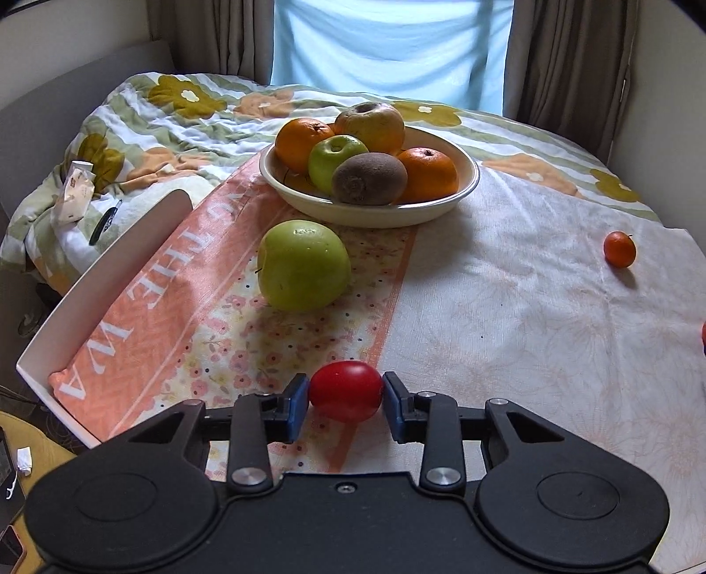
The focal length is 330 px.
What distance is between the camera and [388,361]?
178 mm

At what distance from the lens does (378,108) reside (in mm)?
277

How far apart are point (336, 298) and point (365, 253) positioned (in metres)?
0.057

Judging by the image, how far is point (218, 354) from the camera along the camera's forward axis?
0.178 m

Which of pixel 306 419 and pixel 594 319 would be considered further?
pixel 594 319

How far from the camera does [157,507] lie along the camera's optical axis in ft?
0.151

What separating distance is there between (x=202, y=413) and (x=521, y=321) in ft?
0.633

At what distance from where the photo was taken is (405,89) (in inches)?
50.84

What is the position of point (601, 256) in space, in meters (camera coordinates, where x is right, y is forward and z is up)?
(0.248, 0.245, 0.050)

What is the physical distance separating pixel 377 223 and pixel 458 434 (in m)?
0.179

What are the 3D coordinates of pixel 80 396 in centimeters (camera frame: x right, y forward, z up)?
(-15.8, 14.3, -5.3)

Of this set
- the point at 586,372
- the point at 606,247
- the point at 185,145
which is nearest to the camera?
the point at 586,372

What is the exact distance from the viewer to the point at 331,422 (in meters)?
0.156

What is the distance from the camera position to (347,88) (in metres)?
1.343

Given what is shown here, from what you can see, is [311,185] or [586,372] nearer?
[586,372]

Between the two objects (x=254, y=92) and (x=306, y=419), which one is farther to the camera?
(x=254, y=92)

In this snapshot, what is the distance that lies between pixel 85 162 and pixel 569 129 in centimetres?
186.8

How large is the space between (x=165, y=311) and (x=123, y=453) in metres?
0.151

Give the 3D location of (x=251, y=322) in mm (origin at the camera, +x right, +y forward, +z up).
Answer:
(-58, 195, -9)

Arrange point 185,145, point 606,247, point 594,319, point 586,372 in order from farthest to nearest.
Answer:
1. point 185,145
2. point 606,247
3. point 594,319
4. point 586,372

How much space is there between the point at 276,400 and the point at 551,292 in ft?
0.694

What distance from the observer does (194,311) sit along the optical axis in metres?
0.196

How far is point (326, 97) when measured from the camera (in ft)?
3.302
